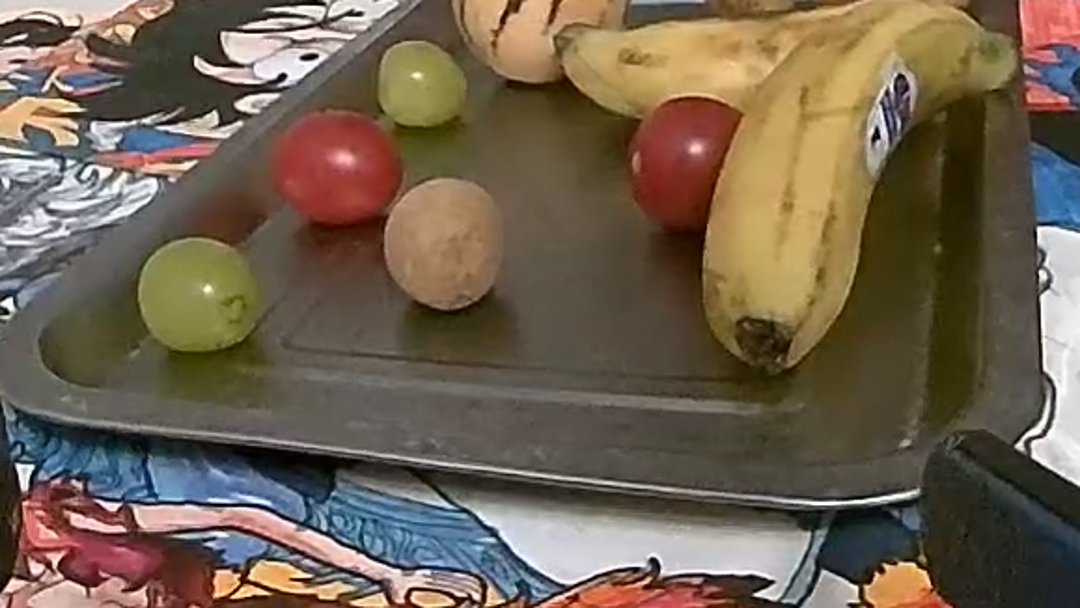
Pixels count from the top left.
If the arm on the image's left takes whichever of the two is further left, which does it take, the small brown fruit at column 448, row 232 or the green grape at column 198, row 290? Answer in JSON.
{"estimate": "the green grape"}

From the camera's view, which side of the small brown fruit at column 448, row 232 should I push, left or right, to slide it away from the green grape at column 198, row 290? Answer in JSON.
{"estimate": "left"}

